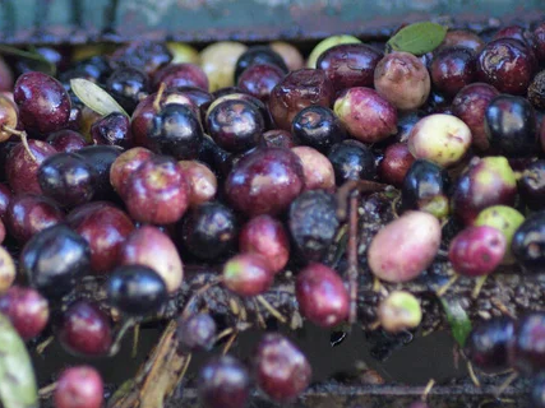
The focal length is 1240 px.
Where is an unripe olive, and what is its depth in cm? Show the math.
Location: (405, 246)
Edges: (374, 274), (437, 219)
Size in the image = √((437 - 374)² + (274 - 219)²) = 84 px
Actual size ≈ 2.1 cm
Distance from the camera = focal length × actual size / size in the image = 1240 × 2.1 / 84 = 31.0 cm
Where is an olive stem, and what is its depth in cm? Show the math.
Location: (352, 254)
Edges: (352, 323), (355, 189)
Size in the image = √((355 - 352)² + (323 - 189)²) = 134 px
Actual size ≈ 3.4 cm
Distance from the camera = focal length × actual size / size in the image = 1240 × 3.4 / 134 = 31.5 cm
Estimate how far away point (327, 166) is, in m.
0.334
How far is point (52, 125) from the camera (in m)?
0.362
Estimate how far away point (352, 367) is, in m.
0.331
